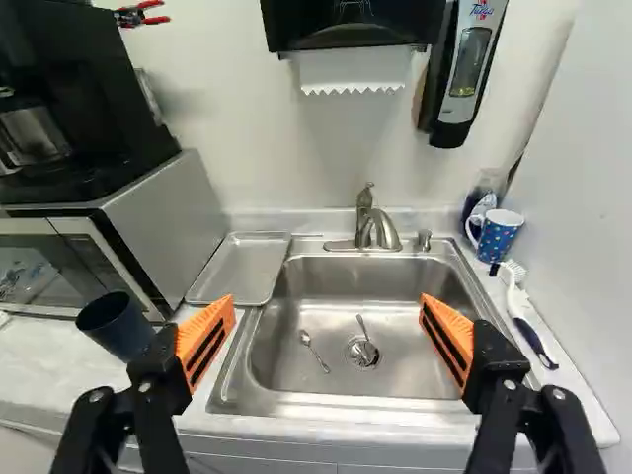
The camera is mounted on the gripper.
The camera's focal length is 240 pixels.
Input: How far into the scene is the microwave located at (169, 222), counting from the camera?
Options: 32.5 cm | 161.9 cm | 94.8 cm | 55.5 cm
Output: 55.5 cm
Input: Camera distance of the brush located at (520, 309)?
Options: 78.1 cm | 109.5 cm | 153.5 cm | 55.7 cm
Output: 55.7 cm
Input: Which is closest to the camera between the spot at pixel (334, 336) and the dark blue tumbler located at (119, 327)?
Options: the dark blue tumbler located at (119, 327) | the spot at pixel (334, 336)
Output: the dark blue tumbler located at (119, 327)
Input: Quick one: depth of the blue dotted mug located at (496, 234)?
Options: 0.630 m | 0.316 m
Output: 0.630 m
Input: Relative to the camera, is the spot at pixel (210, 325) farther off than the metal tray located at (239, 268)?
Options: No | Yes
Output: No
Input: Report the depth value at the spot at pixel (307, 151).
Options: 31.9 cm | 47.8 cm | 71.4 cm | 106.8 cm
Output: 71.4 cm
